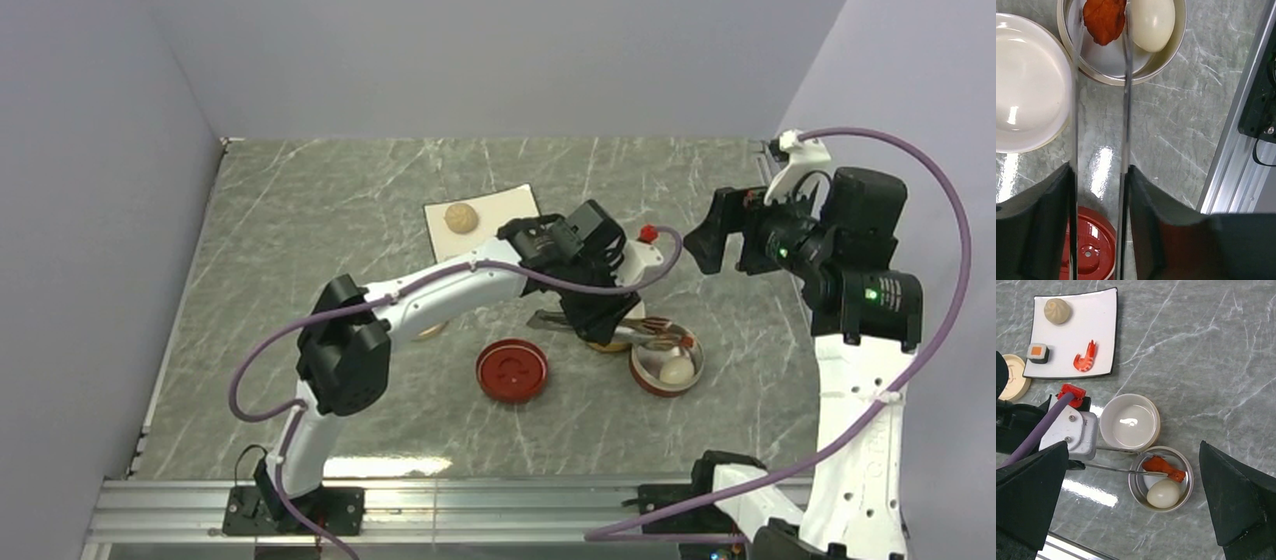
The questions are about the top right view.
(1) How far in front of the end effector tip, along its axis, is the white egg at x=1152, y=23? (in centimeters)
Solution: 13.2cm
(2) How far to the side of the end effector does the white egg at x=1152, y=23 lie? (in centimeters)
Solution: 4.3cm to the right
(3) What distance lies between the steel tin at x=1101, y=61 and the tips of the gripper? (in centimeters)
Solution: 13.4cm
